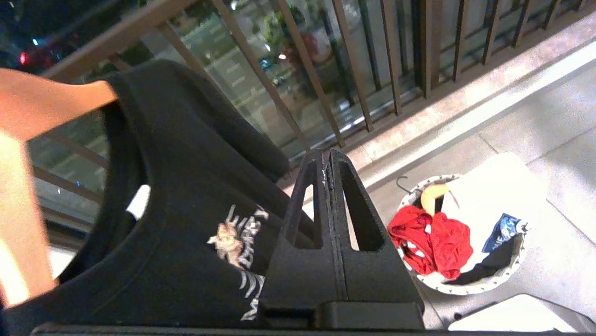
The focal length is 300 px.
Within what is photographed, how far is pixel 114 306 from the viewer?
22.8 cm

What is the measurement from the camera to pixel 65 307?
202 mm

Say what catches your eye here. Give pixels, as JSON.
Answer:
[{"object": "white-rimmed laundry basket", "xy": [465, 287]}, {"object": "red garment", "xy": [431, 242]}, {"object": "wooden hanger", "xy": [47, 103]}, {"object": "white garment", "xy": [493, 195]}]
